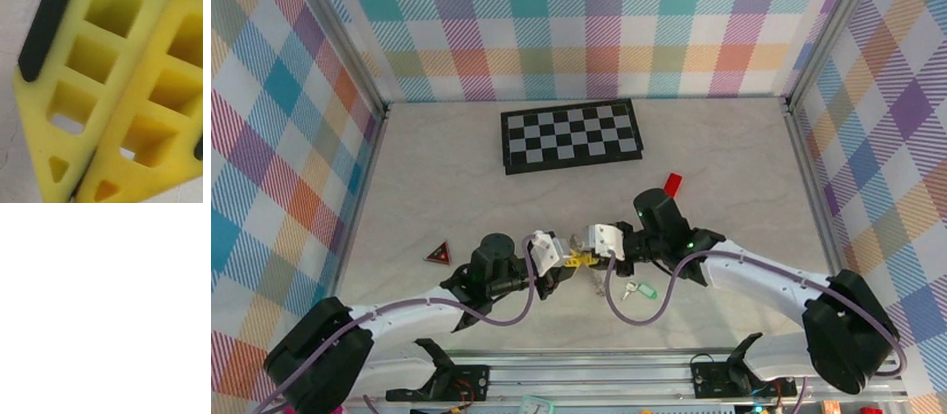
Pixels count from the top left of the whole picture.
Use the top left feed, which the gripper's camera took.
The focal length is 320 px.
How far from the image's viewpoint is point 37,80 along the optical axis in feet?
0.235

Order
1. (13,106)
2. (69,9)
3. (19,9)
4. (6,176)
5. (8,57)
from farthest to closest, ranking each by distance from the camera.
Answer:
(19,9) > (8,57) > (13,106) > (6,176) > (69,9)

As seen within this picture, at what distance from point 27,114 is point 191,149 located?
0.038 meters

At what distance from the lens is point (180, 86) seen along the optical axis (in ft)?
0.246

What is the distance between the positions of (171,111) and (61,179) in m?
0.030

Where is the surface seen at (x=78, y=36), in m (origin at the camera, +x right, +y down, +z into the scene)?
(-0.005, -0.014, 0.072)

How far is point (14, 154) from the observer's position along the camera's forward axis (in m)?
0.271

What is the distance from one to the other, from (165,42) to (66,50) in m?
0.021

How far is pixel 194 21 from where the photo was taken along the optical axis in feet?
0.241

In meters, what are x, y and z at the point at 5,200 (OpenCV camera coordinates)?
(-0.074, 0.077, 0.235)

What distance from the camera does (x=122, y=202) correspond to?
0.074 metres

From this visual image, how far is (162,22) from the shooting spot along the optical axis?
72 mm

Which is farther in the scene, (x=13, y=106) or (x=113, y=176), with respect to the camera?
(x=13, y=106)

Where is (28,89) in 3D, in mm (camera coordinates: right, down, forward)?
(-17, -3, 72)

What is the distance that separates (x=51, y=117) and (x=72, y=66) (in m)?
0.014

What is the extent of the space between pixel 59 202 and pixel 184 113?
0.035 metres

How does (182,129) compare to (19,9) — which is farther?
(19,9)

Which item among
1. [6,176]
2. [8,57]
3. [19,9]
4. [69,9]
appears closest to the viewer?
[69,9]

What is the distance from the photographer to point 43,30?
0.233 feet

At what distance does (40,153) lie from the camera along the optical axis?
7.3 cm

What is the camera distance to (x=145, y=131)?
0.256 ft

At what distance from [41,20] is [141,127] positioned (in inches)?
1.32
